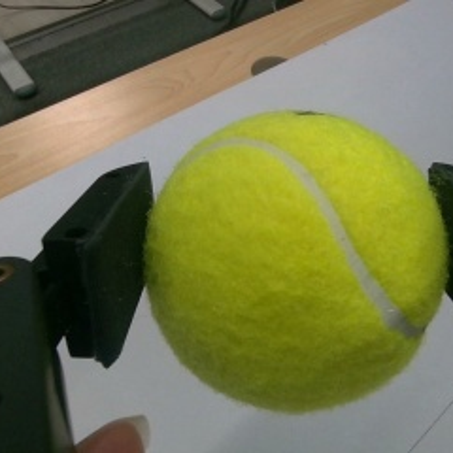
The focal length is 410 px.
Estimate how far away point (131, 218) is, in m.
0.09
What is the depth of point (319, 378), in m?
0.08
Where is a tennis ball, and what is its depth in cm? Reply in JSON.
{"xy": [297, 240], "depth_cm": 7.7}
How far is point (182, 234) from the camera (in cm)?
8.7
